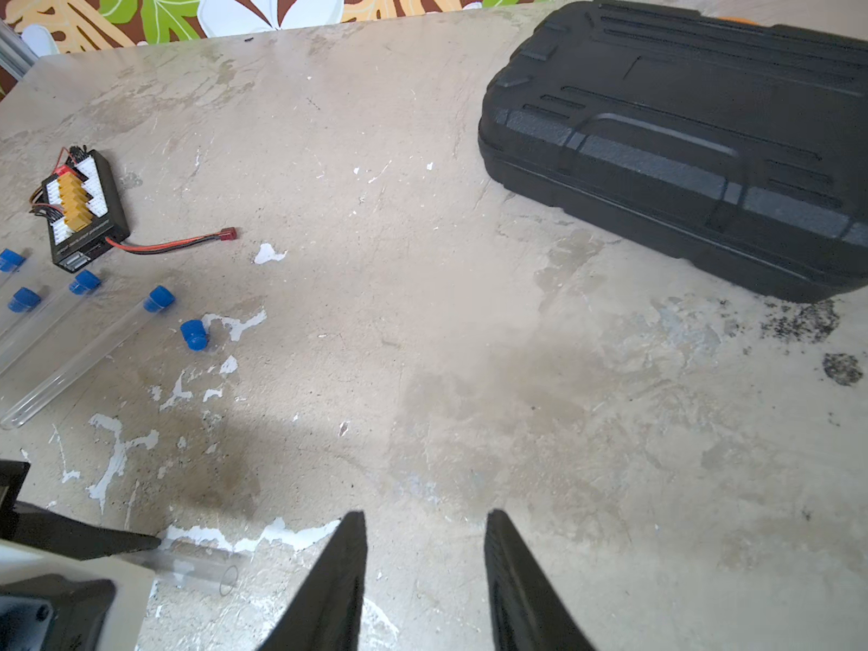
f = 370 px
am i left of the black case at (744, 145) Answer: yes
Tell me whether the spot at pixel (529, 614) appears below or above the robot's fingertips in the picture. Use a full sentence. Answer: The spot at pixel (529, 614) appears below the robot's fingertips in the picture.
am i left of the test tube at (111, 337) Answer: no
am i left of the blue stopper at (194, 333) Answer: no
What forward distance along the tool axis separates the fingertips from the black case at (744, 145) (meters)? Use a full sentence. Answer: The approach-axis offset between the TCP and the black case at (744, 145) is 0.157 m.
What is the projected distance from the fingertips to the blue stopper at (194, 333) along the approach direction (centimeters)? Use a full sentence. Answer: To be level with the blue stopper at (194, 333), the gripper must still advance 19.4 cm.
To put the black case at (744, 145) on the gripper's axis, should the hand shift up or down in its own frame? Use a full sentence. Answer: In the gripper's own frame, the vertical direction toward the black case at (744, 145) is up.
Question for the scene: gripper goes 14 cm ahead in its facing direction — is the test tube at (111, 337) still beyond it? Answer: yes
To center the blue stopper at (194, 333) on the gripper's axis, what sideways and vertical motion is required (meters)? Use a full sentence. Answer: The sideways and vertical offset from the gripper's axis to the blue stopper at (194, 333) is 0.184 m left and 0.048 m down.
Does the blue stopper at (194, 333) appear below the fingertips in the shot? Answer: No.
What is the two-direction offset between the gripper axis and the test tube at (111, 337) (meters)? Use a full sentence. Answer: In the gripper's own frame, pointing the fingers straight at the test tube at (111, 337) calls for a shift of 0.276 m left and 0.065 m down.
